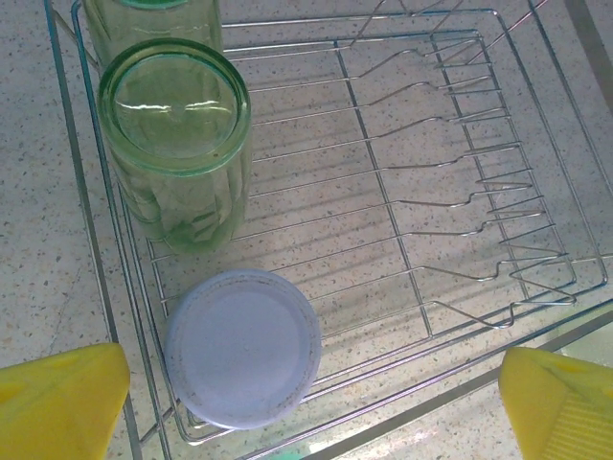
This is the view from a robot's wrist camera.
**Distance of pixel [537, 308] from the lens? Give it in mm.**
about 368 millimeters

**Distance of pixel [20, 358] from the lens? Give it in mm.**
about 253 millimeters

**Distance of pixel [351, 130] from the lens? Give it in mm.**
about 358 millimeters

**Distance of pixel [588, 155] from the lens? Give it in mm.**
about 435 millimeters

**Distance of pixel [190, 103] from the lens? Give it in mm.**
about 152 millimeters

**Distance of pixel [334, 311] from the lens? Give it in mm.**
about 317 millimeters

